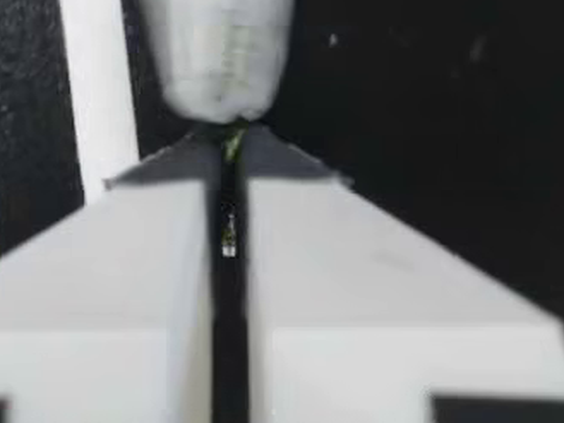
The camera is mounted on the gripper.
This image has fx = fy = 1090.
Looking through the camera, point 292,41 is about 155 mm away.
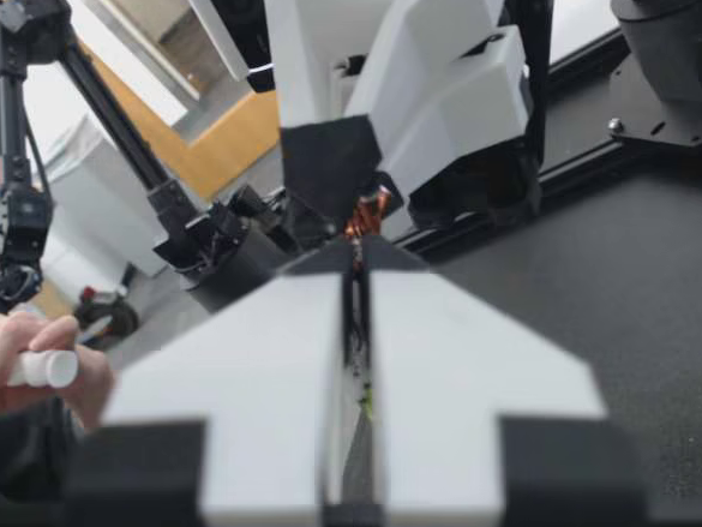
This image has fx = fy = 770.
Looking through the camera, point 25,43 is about 810 mm away.
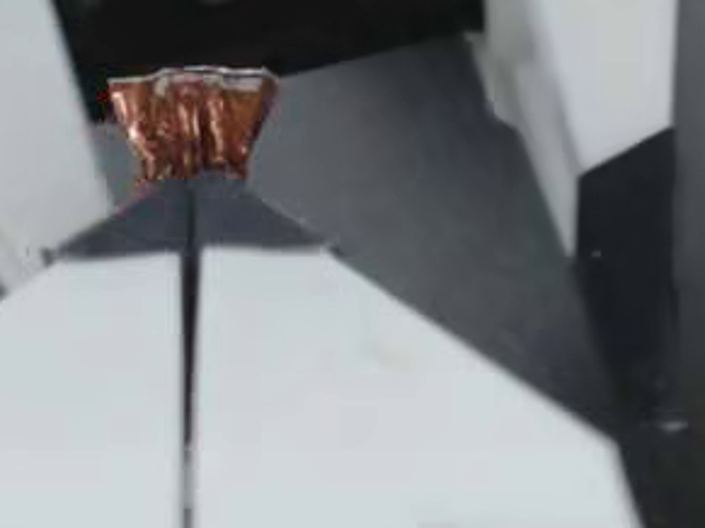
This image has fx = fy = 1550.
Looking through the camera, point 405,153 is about 526 mm away.
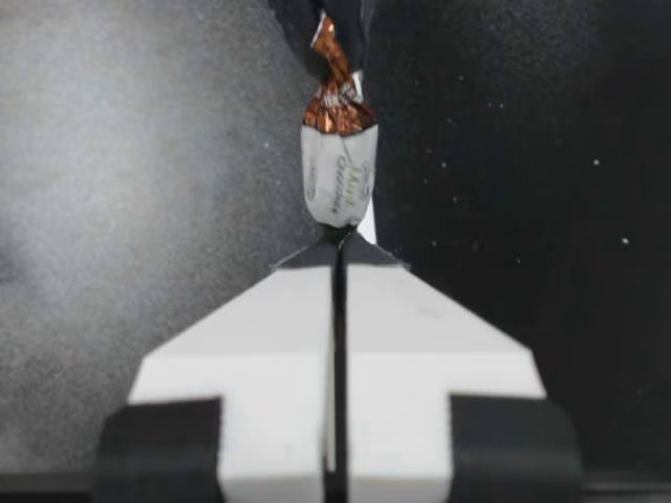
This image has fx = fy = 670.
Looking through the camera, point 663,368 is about 340 mm away.
